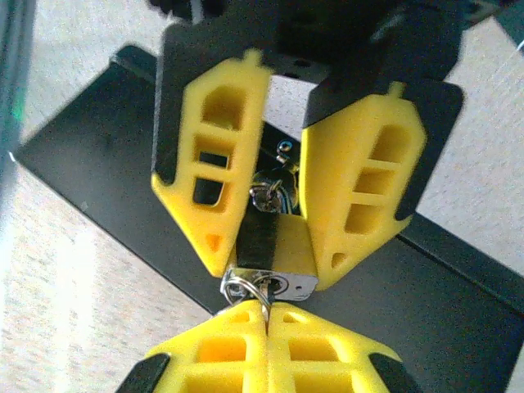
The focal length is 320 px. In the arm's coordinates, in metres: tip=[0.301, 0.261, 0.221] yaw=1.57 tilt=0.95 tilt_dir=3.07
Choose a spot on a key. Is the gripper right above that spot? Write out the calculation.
Key: at (264, 296)
Spot straight below the gripper: (242, 352)
Error right in the picture ≈ -0.001 m
Error up in the picture ≈ 0.007 m
Picture right, in the arm's axes = (cos(yaw), sin(yaw)) = (cos(1.57), sin(1.57)) = (0.001, 1.000)
Picture up, in the arm's axes = (-sin(yaw), cos(yaw)) = (-1.000, 0.001)
Move = error right * picture right + error up * picture up = -0.001 * (0.001, 1.000) + 0.007 * (-1.000, 0.001) = (-0.007, -0.001) m
Target = tip + move = (0.301, 0.261) + (-0.007, -0.001) = (0.294, 0.260) m
Length of the move = sqrt((-0.007)^2 + (-0.001)^2) = 0.007 m
Lined up (within 0.02 m)? 0.007 < 0.02, so yes
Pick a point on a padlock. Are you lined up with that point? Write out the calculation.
Padlock: at (278, 246)
Spot straight below the gripper: (242, 352)
Error right in the picture ≈ 0.004 m
Error up in the picture ≈ 0.023 m
Picture right, in the arm's axes = (cos(yaw), sin(yaw)) = (cos(1.57), sin(1.57)) = (0.001, 1.000)
Picture up, in the arm's axes = (-sin(yaw), cos(yaw)) = (-1.000, 0.001)
Move = error right * picture right + error up * picture up = 0.004 * (0.001, 1.000) + 0.023 * (-1.000, 0.001) = (-0.023, 0.004) m
Target = tip + move = (0.301, 0.261) + (-0.023, 0.004) = (0.278, 0.265) m
Length of the move = sqrt((-0.023)^2 + 0.004^2) = 0.023 m
Lined up (within 0.02 m)? 0.023 >= 0.02, so no
